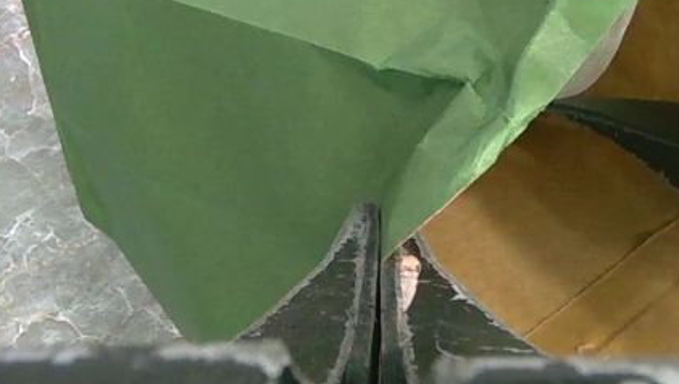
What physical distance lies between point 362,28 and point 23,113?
25.5cm

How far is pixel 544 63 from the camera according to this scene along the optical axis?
4.72 inches

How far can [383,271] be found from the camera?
10.7cm

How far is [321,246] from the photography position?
164 mm

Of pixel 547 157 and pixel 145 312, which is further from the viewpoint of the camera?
pixel 145 312

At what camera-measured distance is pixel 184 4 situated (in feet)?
0.562

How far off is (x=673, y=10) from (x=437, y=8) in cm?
15.4

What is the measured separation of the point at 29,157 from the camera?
13.27 inches

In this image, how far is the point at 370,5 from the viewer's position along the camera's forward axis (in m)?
0.142

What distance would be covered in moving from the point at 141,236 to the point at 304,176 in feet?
0.315

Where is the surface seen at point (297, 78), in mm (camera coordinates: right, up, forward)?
(-9, 25, 150)

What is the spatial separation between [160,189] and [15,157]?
6.12 inches

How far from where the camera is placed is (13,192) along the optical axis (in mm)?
329

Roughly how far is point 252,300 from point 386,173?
71mm

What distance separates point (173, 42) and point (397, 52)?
0.073 metres

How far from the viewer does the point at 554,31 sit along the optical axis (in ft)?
0.392

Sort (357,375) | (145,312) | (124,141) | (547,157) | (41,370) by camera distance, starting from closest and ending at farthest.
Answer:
(41,370)
(357,375)
(124,141)
(547,157)
(145,312)

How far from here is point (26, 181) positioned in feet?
1.091

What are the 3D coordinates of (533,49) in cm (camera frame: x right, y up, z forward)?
(3.4, 2.5, 11.9)

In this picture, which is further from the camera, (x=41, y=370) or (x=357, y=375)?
(x=357, y=375)

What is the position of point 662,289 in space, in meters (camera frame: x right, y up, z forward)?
(0.102, -0.031, 0.216)

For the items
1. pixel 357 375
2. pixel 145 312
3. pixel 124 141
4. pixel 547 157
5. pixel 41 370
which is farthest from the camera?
pixel 145 312

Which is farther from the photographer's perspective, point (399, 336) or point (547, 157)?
point (547, 157)
